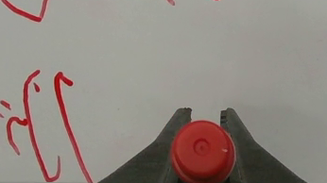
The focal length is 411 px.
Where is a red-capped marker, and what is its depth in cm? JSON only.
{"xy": [203, 153], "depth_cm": 9.6}
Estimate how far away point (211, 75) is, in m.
0.199
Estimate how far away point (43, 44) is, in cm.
20.5
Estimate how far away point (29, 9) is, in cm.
20.0
